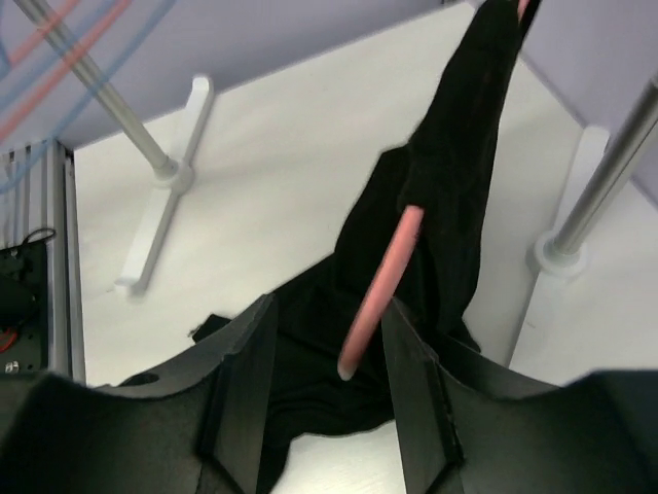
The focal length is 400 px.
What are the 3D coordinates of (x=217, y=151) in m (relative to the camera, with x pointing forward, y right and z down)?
(0.611, -0.176, -0.152)

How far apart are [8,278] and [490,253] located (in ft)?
1.948

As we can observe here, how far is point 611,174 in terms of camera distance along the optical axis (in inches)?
12.18

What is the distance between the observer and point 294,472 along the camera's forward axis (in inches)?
15.91

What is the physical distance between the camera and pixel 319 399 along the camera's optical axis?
0.396 meters

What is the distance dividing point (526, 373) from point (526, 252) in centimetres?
14.2

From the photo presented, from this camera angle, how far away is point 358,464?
399 mm

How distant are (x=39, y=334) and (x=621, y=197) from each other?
74.5cm

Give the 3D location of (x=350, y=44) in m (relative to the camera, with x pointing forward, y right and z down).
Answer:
(0.672, 0.028, -0.347)

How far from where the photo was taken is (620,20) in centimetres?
42.6

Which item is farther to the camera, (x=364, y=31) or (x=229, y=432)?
(x=364, y=31)

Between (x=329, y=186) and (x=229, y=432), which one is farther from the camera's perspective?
(x=329, y=186)

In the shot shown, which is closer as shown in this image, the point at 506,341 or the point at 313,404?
the point at 313,404

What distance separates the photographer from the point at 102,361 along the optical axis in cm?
49.0

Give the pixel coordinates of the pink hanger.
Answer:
[381,282]

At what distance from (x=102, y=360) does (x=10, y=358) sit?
0.122 m

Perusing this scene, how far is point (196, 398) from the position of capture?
6.4cm

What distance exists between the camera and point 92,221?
0.589 meters
